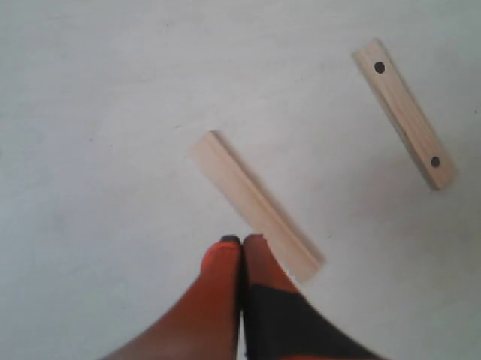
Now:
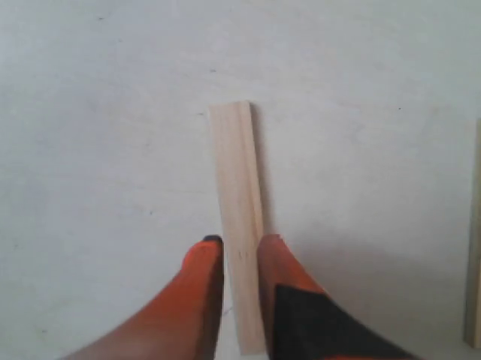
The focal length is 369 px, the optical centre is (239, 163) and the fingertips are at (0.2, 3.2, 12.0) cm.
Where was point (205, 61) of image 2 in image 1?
[170, 122]
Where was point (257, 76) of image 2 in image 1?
[206, 112]
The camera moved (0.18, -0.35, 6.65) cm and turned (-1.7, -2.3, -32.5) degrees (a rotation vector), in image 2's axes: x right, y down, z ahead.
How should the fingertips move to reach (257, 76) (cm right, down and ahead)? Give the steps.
Same point in image 1: (206, 112)
Lens distortion: small
Corrected for the turn = (206, 112) rotated by (1.7, 2.3, 32.5) degrees = (256, 96)
Disparity in y = 96 - 76 = 20 px
Pixels from centre = 96 - 163 = -67 px
Depth = (focal length × move down - pixels from centre × move ahead) / disparity = (369 × (-0.35) - (-67) × 6.65) / 20 = (-129.15 - (-445.55)) / 20 = 316.4 / 20 = 15.8 cm
Right of the camera = (x - centre x) × depth / focal length = (257 - 239) × 15.8 / 369 = 0.8 cm
Down from the camera = (y - centre y) × depth / focal length = (76 - 163) × 15.8 / 369 = -3.7 cm
From the fingertips = (right, down, depth) - fingertips = (0.8, -3.7, 15.8) - (0.2, 3.2, 12.0) = (0.6, -6.9, 3.8) cm
Between the fingers? no
